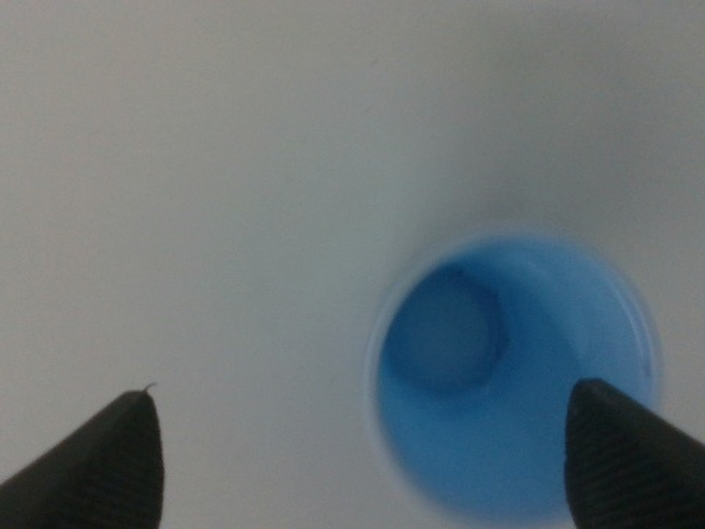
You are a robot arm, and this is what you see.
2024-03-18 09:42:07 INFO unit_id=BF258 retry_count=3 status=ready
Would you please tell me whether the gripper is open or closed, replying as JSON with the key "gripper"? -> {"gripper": "open"}
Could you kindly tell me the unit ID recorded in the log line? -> The unit ID recorded in the log line is BF258.
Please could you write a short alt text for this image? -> A slightly blurry view from a gripper, looking into a round blue container on a pale grey surface.
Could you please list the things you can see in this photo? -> A blue cup-like container, a plain pale grey surface and two dark gripper fingers are in view.
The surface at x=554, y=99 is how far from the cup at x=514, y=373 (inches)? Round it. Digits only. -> 4
